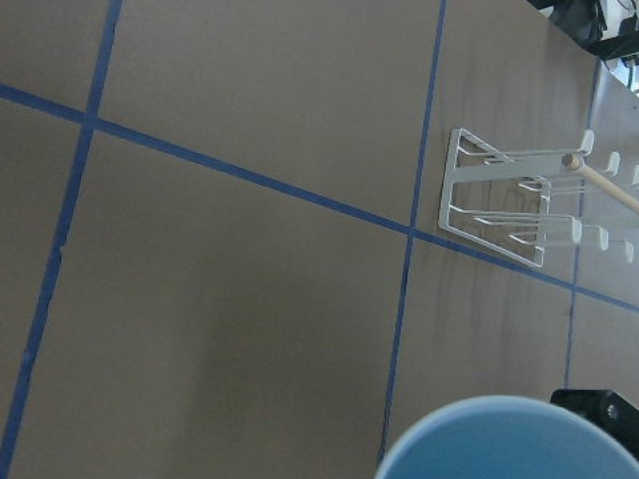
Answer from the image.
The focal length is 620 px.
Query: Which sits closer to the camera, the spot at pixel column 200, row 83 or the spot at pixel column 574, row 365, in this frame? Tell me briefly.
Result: I'd say the spot at pixel column 200, row 83.
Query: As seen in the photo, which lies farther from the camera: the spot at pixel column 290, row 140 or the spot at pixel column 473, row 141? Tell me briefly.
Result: The spot at pixel column 473, row 141 is deeper.
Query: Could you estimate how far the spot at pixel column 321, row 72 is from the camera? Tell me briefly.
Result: The depth is 647 millimetres.
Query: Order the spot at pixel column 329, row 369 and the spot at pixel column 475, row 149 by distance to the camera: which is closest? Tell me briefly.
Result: The spot at pixel column 329, row 369 is in front.
